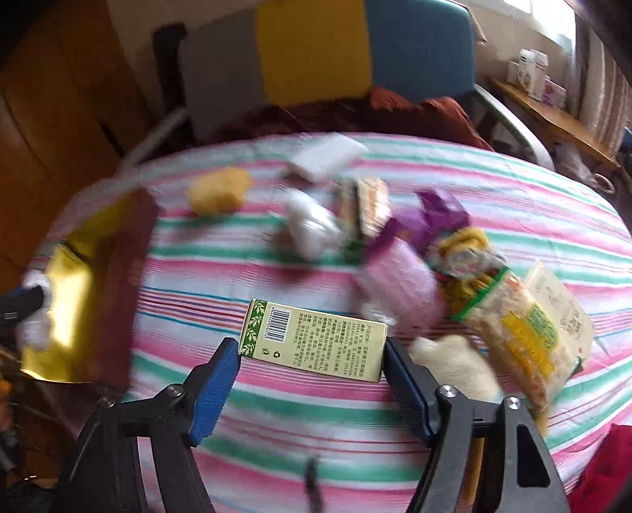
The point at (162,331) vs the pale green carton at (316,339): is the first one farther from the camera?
Yes.
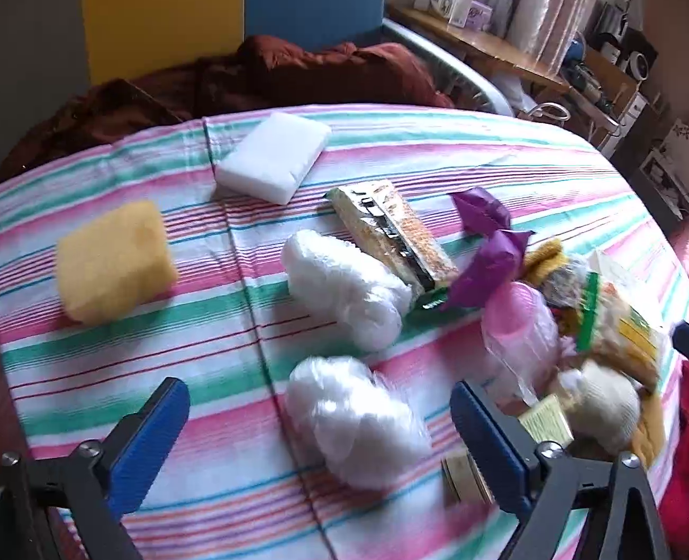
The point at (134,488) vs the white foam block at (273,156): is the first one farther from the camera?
No.
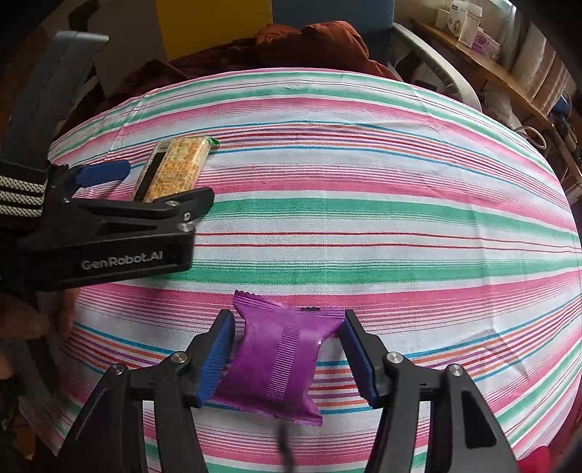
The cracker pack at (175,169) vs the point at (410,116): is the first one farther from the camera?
No.
